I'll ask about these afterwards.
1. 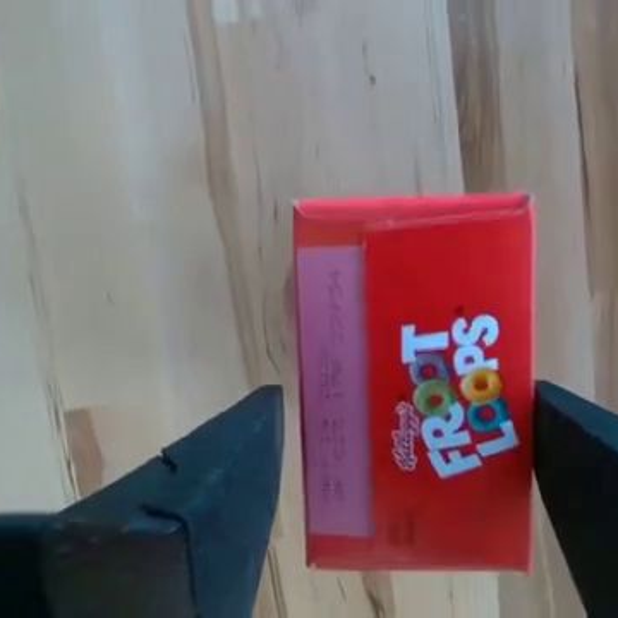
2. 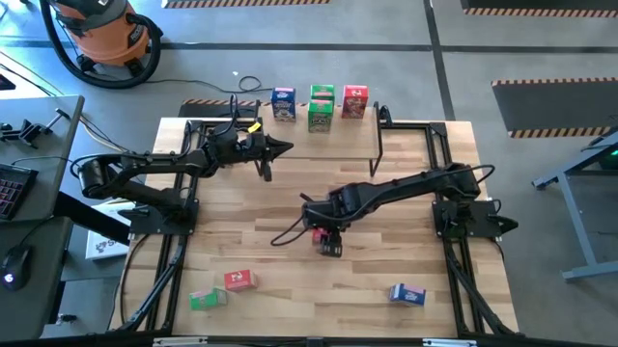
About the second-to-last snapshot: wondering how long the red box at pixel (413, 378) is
6.9 cm

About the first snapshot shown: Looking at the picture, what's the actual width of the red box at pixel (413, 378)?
4.1 cm

